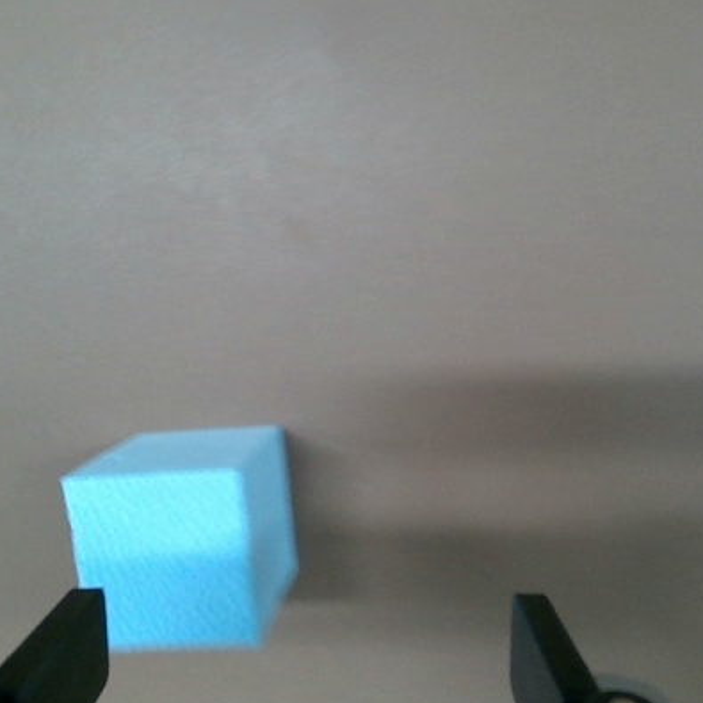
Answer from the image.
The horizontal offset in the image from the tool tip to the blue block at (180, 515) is 4.4 centimeters to the left.
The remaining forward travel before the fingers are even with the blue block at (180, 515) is 4.8 centimeters.
